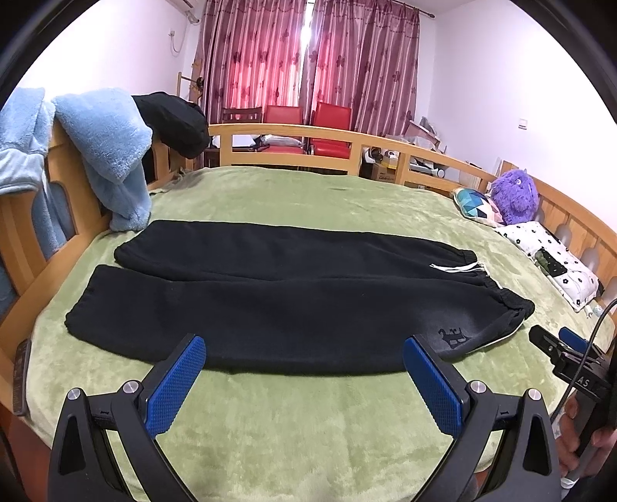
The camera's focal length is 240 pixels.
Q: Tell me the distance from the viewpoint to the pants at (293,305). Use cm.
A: 35.5 centimeters
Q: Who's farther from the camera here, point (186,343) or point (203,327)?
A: Point (203,327)
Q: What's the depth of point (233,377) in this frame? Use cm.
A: 27.2 centimeters
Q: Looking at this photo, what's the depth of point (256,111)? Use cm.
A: 194.6 centimeters
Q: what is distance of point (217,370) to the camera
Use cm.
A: 27.6 centimeters
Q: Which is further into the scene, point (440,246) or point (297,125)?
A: Point (297,125)
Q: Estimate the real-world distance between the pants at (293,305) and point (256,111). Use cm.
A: 230.5 centimeters
